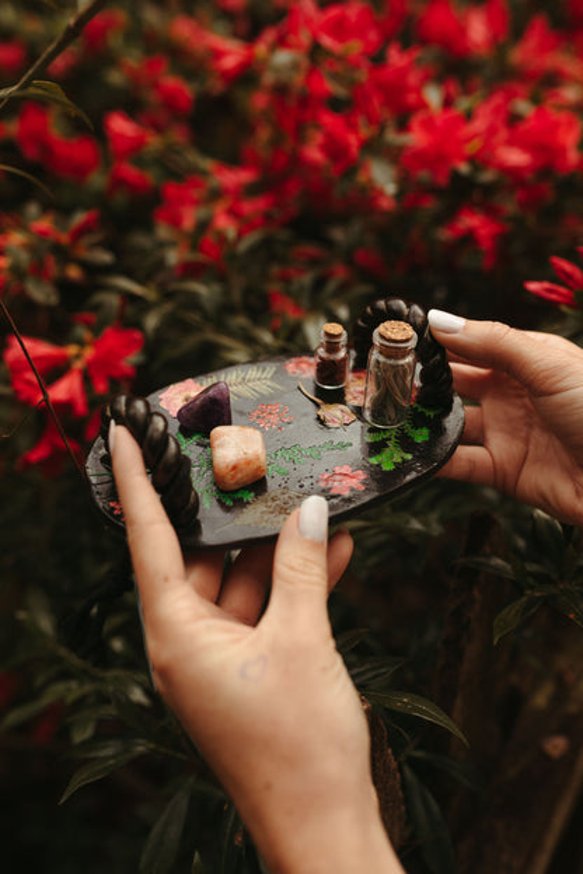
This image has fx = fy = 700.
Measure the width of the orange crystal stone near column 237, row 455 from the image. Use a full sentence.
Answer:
Measured across, the orange crystal stone near column 237, row 455 comes to 2.6 centimetres.
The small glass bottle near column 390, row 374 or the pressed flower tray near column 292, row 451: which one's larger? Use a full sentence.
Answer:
Of the small glass bottle near column 390, row 374 and the pressed flower tray near column 292, row 451, the object with the longer maximum extent is the pressed flower tray.
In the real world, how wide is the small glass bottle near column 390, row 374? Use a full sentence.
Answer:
Side to side, the width of the small glass bottle near column 390, row 374 is about 2.1 centimetres.
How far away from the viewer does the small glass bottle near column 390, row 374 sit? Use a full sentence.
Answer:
The depth of the small glass bottle near column 390, row 374 is 30.7 centimetres.
